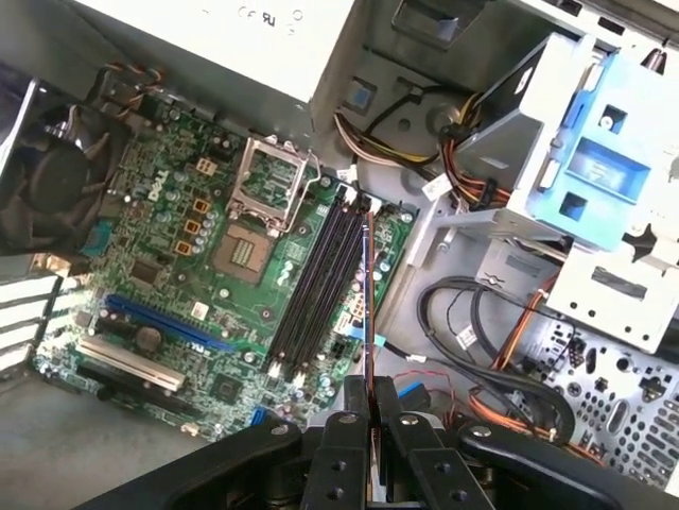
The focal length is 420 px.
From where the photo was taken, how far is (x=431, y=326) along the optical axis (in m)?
0.363

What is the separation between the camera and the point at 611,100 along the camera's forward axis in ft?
0.620

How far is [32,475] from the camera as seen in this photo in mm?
254

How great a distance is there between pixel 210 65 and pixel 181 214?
0.530 feet

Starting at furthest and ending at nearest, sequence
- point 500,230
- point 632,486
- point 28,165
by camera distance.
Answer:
point 500,230, point 28,165, point 632,486

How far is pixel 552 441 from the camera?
275 mm

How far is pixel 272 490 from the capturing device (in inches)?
4.02

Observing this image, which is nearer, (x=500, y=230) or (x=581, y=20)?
(x=581, y=20)

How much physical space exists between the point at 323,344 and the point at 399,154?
168 mm

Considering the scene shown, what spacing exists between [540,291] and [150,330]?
11.96 inches

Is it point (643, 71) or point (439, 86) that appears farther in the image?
point (439, 86)

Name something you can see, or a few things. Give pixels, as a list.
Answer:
- ram [368, 296]

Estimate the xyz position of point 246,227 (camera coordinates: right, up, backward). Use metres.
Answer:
(-0.076, 0.025, -0.339)

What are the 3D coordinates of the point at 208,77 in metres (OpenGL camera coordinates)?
(-0.072, 0.100, -0.229)

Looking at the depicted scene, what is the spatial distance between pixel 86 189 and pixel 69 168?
0.027m

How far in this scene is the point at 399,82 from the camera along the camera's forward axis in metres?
0.345

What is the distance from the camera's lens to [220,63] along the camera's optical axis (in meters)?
0.194

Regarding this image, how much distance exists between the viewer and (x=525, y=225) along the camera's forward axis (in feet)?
0.708
